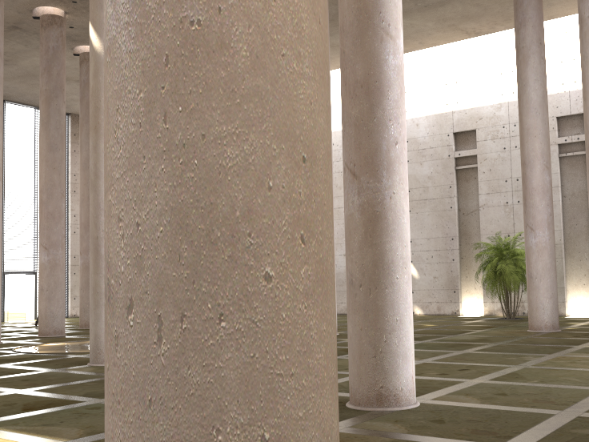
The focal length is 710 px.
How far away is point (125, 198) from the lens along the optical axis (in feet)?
7.39

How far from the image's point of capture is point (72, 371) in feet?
42.1

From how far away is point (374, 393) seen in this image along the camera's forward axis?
8.16 meters

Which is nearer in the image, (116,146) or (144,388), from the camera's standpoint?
(144,388)

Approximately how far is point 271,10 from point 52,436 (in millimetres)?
6244

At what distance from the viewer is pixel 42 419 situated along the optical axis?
8278mm

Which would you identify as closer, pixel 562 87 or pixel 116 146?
pixel 116 146

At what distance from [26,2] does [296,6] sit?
23.0 m

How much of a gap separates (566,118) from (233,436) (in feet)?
86.6

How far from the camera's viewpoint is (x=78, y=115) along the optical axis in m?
37.5

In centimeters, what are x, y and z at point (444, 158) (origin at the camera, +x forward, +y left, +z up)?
(2870, -611, 253)

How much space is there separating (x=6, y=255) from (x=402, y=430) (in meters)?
30.8

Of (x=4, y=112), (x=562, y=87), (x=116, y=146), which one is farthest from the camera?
(x=4, y=112)

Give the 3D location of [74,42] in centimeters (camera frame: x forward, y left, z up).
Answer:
(2657, 812, 656)

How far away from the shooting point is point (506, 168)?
2707 cm

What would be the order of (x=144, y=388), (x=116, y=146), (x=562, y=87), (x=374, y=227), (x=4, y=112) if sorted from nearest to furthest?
(x=144, y=388) → (x=116, y=146) → (x=374, y=227) → (x=562, y=87) → (x=4, y=112)

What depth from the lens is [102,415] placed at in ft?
27.4

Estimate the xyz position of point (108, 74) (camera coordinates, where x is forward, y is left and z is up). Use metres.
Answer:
(2.39, 0.62, 0.49)

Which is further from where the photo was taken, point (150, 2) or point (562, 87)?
point (562, 87)

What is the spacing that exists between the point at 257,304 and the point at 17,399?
28.7ft

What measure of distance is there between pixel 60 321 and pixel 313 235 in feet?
71.5

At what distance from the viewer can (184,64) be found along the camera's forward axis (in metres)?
2.19

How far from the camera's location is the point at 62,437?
23.7 feet
